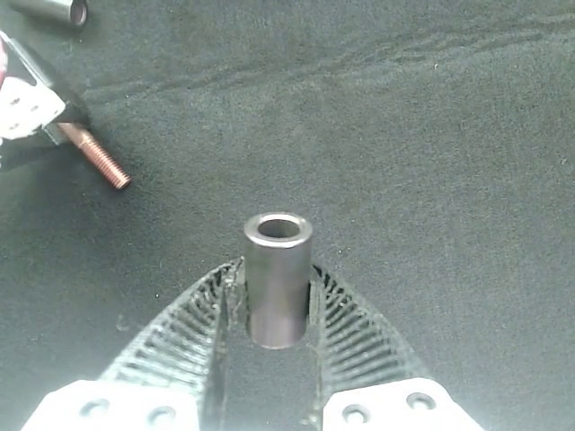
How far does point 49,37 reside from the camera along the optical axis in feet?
0.757

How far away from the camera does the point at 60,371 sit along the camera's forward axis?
0.758 feet

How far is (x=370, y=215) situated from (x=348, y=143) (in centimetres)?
4.5

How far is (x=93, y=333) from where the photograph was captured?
0.762ft

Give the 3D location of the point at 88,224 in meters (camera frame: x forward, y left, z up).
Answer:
(0.232, 0.110, -0.008)

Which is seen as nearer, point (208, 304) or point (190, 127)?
point (208, 304)

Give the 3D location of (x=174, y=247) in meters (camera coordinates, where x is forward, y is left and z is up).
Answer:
(0.235, 0.063, -0.021)

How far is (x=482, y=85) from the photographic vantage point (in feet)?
0.801

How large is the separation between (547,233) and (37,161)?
0.300m

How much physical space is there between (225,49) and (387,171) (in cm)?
11.8

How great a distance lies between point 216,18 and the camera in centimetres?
23.6

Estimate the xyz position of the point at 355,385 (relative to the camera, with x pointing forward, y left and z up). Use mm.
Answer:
(84, -15, -36)

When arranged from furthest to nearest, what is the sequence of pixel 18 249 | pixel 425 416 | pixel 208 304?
pixel 18 249 > pixel 208 304 > pixel 425 416

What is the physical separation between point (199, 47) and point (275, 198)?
0.319ft

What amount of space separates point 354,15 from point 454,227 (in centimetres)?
13.8

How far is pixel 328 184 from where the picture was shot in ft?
0.786

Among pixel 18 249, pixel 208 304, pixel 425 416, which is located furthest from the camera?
pixel 18 249

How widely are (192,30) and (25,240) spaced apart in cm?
15.2

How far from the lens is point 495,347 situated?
245 mm

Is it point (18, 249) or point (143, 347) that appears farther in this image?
point (18, 249)

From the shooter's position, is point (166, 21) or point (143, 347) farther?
point (166, 21)

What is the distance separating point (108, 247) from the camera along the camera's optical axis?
233 mm

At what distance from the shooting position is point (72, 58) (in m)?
0.231
